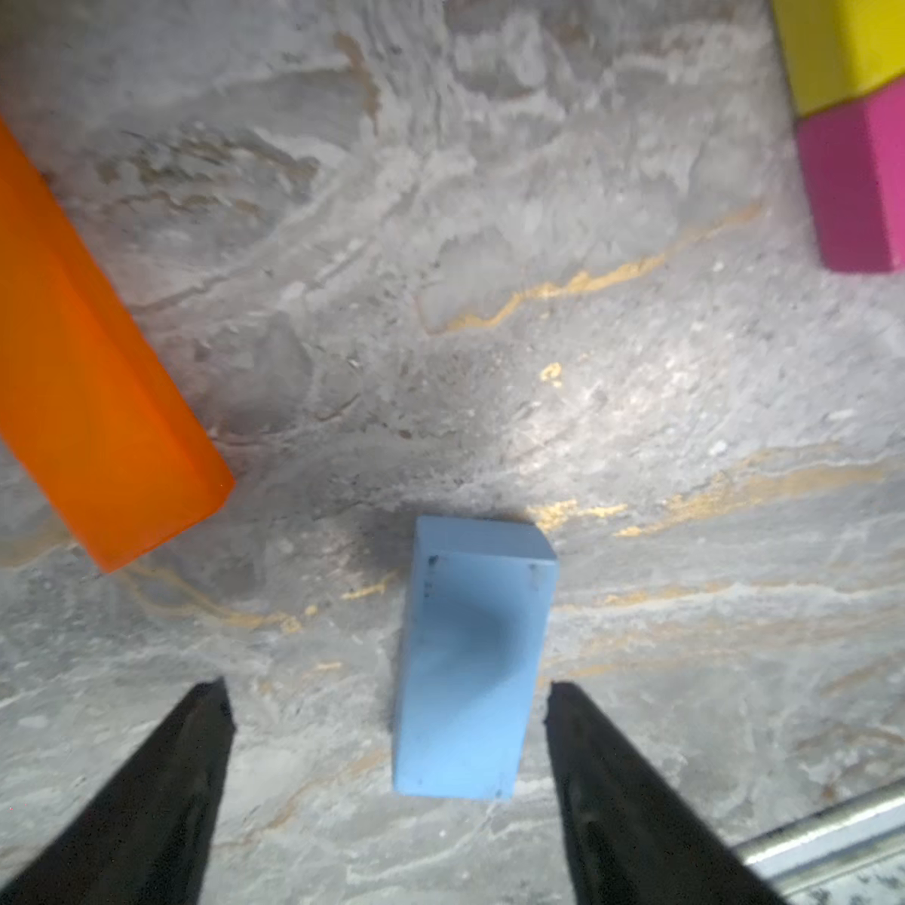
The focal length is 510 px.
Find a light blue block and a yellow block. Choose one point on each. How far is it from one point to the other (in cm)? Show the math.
Light blue block: at (482, 579), depth ≈ 9.9 cm
Yellow block: at (848, 42), depth ≈ 7.7 cm
Gap across the image ≈ 9.7 cm
Depth gap = 9.9 - 7.7 = 2.2 cm
Distance = √(gap across the image² + depth gap²) = √(9.7² + 2.2²) = 9.9 cm
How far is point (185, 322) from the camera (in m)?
0.099
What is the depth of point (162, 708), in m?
0.129
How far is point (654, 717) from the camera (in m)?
0.130
